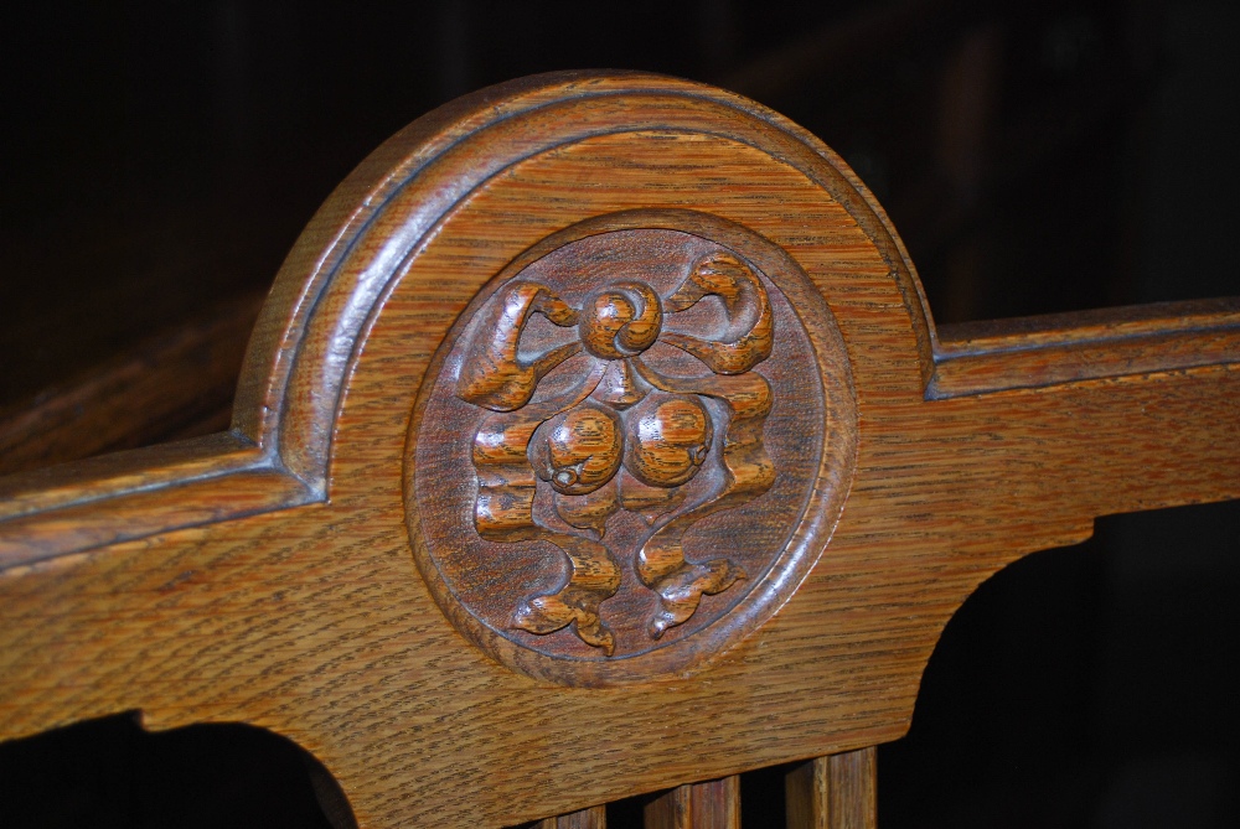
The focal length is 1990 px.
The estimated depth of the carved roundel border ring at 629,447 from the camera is 47.6 centimeters.
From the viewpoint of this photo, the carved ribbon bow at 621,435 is 47.2 centimeters away.
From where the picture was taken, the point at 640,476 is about 47.9 centimeters away.
